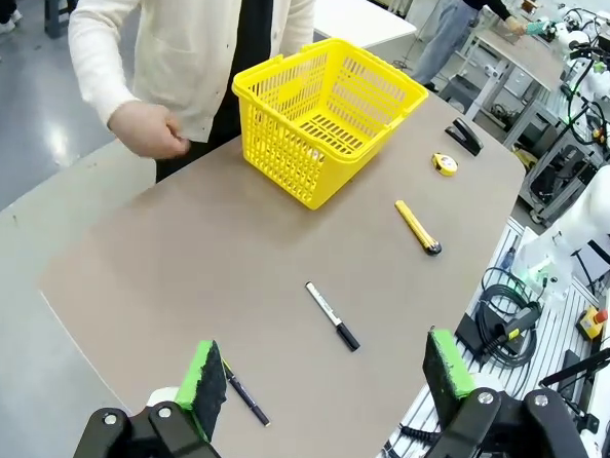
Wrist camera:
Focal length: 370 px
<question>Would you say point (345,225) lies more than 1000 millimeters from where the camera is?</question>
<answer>no</answer>
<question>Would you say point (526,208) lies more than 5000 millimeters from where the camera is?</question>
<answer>no</answer>
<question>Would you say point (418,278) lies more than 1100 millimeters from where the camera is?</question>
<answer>no</answer>
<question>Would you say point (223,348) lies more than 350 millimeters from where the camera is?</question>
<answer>yes</answer>
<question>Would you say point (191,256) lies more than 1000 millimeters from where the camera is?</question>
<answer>no</answer>
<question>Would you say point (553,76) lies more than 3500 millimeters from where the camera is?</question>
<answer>no</answer>
